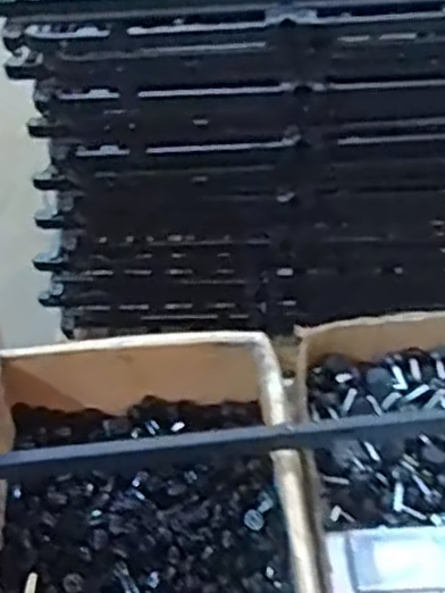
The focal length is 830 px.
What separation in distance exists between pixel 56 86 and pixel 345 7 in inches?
21.60

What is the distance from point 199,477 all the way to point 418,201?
40.68 inches

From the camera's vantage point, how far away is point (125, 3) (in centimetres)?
151.0

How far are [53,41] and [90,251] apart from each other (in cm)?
51.6

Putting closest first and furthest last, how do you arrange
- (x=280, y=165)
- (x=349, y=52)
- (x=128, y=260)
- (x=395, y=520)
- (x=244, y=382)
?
(x=395, y=520) → (x=244, y=382) → (x=349, y=52) → (x=280, y=165) → (x=128, y=260)

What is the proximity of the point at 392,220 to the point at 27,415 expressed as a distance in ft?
3.50

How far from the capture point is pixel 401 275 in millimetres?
2010

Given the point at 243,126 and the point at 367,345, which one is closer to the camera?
the point at 367,345

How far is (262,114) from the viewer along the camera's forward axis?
1613 mm

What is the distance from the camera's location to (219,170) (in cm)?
171.1

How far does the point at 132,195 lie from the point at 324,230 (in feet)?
1.40

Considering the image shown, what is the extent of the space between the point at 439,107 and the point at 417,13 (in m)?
0.20

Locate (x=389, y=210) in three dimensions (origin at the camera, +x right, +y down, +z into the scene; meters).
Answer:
(0.361, -0.183, 1.845)

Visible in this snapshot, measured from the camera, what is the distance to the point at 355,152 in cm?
167.8

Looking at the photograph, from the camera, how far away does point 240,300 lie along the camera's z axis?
6.554 feet

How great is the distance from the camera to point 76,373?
3.362 ft

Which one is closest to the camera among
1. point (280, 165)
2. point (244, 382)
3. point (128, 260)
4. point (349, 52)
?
point (244, 382)

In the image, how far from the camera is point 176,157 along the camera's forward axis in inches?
66.76

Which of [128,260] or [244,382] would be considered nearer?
[244,382]

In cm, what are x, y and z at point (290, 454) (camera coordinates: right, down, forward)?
(7.0, 16.5, 86.2)

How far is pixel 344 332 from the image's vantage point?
1.09 meters

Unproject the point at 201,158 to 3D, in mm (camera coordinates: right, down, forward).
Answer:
(-43, -275, 1694)

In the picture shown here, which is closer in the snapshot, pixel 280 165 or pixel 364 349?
pixel 364 349
